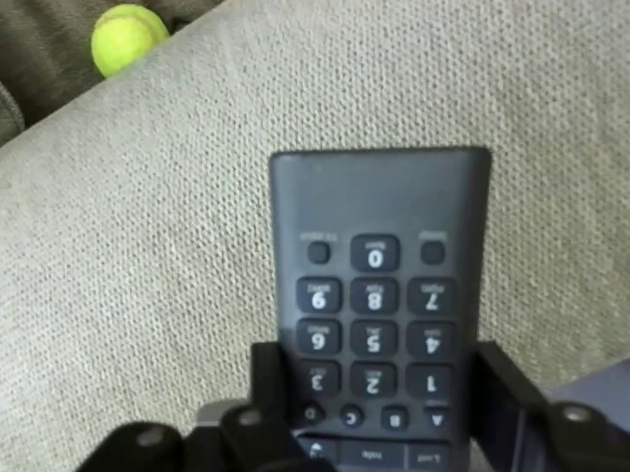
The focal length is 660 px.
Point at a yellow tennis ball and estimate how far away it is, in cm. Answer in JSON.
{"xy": [128, 34], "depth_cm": 47.4}
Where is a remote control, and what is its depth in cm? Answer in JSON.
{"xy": [378, 208], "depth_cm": 14.3}
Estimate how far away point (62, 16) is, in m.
0.502
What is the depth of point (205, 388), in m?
0.317
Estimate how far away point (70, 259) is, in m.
0.323
